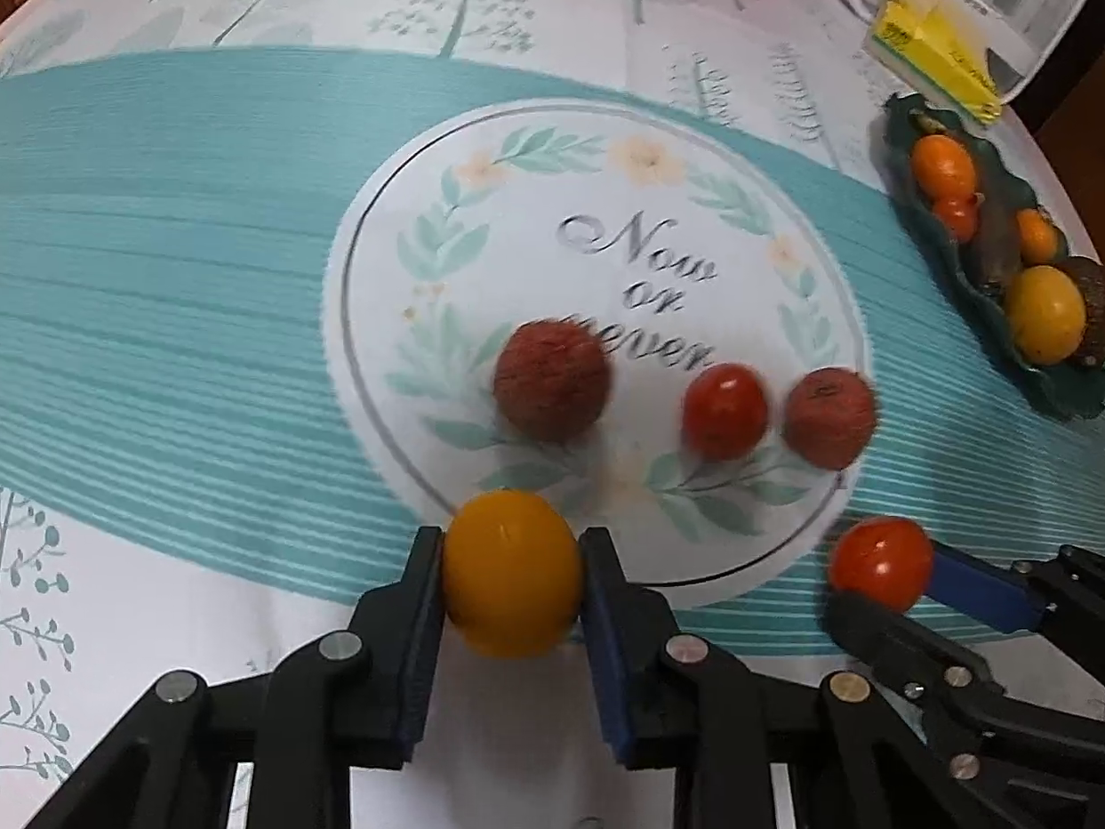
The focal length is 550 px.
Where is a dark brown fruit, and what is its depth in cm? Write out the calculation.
Pixel: (552, 381)
Edges: (537, 442), (567, 319)
Size in the image = √((567 − 537)² + (442 − 319)²) = 127 px
True size ≈ 3.2 cm
Depth = focal length × true size ÷ size in the image = 550 × 3.2 ÷ 127 = 13.9 cm
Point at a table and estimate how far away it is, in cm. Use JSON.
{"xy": [61, 301], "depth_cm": 14.6}
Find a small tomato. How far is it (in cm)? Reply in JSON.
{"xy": [725, 412], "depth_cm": 13.9}
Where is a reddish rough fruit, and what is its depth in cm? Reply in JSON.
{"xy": [831, 417], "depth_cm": 14.1}
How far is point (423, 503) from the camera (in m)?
0.140
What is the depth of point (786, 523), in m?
0.150
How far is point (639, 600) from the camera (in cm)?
9.1
